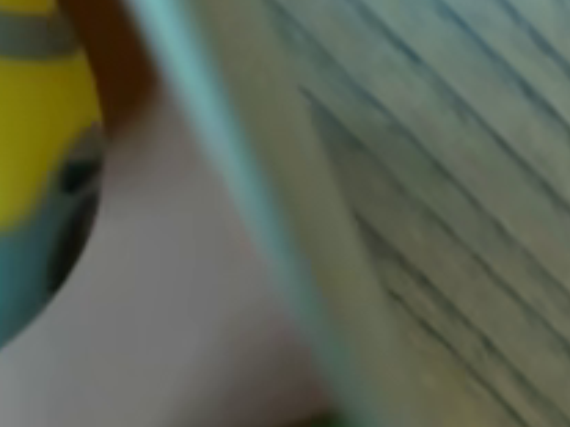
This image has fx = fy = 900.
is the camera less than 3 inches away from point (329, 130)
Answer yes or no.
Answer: no
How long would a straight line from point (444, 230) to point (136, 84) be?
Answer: About 2 inches.
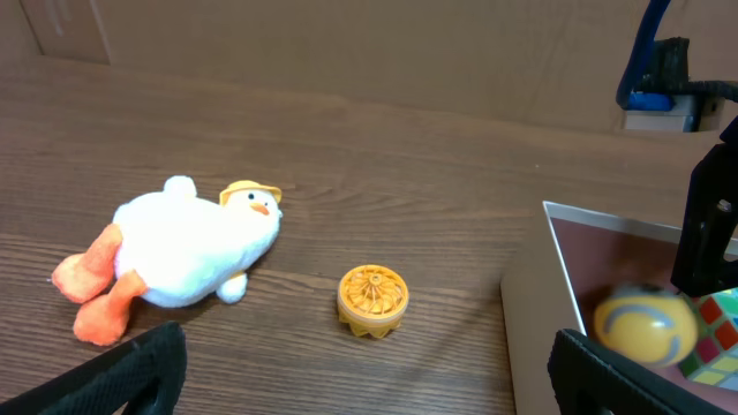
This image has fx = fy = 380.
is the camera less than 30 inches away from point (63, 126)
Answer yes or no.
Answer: yes
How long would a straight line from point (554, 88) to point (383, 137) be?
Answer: About 11 inches.
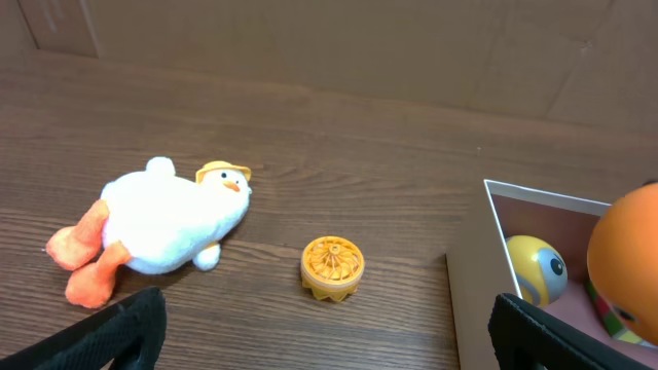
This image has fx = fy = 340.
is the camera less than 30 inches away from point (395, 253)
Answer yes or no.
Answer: yes
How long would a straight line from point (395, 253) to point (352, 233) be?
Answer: About 2 inches.
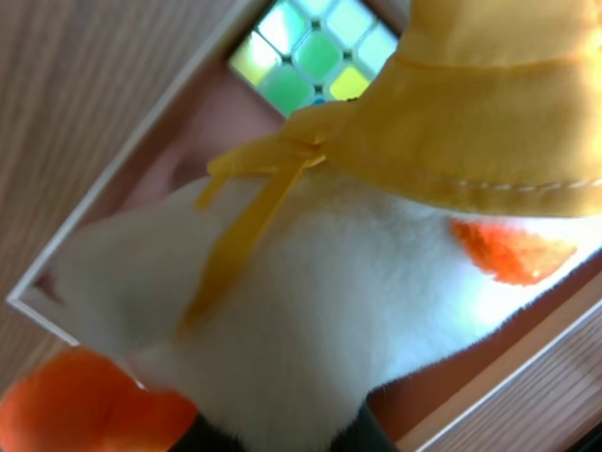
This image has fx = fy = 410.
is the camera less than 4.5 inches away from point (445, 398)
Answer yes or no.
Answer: no
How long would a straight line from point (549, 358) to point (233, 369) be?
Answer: About 12 inches.
